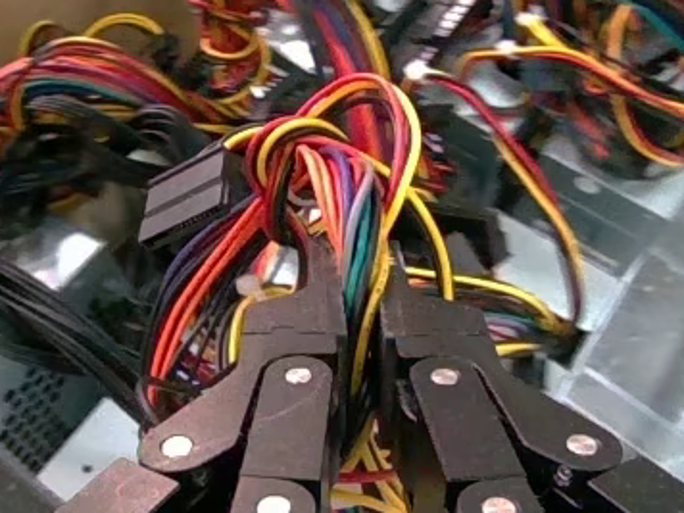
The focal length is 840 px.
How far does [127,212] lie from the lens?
12.42 inches

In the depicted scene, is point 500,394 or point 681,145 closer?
point 500,394

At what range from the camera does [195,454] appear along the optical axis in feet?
0.327

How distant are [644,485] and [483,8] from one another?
1.102ft

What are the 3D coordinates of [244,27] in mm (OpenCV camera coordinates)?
(-39, -92, 334)

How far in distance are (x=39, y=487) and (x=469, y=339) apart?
0.273 m

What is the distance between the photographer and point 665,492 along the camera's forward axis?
3.77 inches

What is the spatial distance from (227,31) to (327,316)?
233 millimetres

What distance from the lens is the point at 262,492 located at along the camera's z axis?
9.2cm

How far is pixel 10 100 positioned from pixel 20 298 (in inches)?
3.98

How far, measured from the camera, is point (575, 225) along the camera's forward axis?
1.247 ft

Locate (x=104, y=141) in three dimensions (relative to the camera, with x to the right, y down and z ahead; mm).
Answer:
(-90, -44, 313)

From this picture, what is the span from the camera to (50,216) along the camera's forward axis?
30.2 centimetres

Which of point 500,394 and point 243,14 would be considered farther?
point 243,14

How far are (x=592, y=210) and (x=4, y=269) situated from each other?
24.3 centimetres

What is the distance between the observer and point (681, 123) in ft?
1.049

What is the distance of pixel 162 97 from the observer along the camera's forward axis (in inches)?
13.06

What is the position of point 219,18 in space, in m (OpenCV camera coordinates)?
(-0.049, -0.095, 0.333)

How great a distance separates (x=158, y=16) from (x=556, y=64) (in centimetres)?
23.3

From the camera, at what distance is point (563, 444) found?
0.341ft
